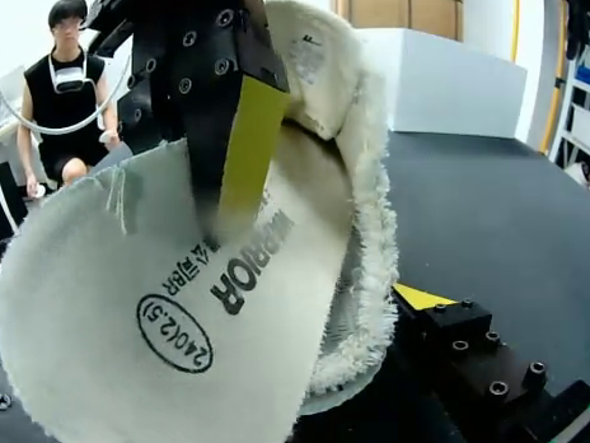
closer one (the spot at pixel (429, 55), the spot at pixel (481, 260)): spot at pixel (481, 260)
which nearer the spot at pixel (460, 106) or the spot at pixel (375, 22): spot at pixel (460, 106)
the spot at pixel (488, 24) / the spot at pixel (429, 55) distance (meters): 1.408
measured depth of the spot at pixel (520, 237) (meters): 0.157
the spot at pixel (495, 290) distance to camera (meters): 0.123
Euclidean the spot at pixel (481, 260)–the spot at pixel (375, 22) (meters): 1.419
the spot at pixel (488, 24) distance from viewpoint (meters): 0.897
